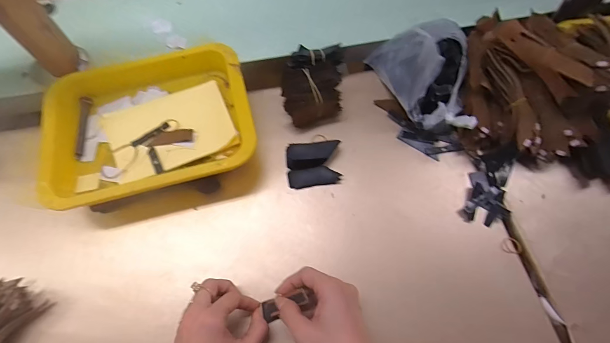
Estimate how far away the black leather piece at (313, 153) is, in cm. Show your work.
Edge pixels: (286, 151), (337, 146)
Physical size: about 7.2 cm
Apparent size = sqrt((337 - 286)^2 + (151 - 146)^2) = 51 px
Focal length: about 320 px
Depth = focal length * physical size / apparent size = 320 * 7.2 / 51 = 45.2 cm
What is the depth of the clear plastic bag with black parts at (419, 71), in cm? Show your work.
Edge pixels: (364, 62), (466, 62)
Physical size: about 14.4 cm
Apparent size = 466 - 364 = 102 px
Depth = focal length * physical size / apparent size = 320 * 14.4 / 102 = 45.2 cm
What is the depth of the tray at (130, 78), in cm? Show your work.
Edge pixels: (38, 153), (249, 102)
Physical size: about 28.9 cm
Apparent size = sqrt((249 - 38)^2 + (153 - 102)^2) = 217 px
Depth = focal length * physical size / apparent size = 320 * 28.9 / 217 = 42.6 cm
